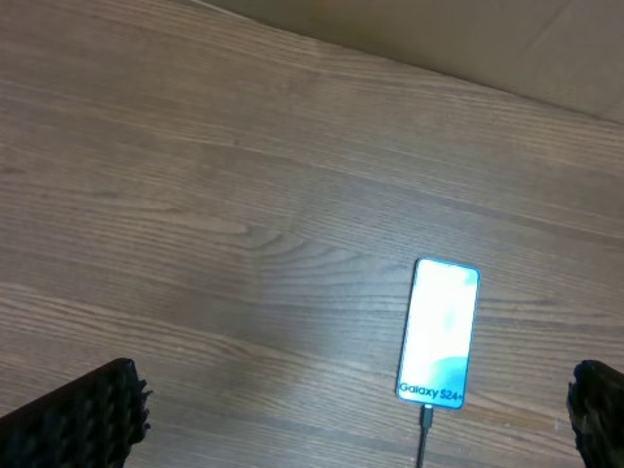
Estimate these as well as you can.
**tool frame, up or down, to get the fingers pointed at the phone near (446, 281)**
down

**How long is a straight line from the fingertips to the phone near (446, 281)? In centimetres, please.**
40.9

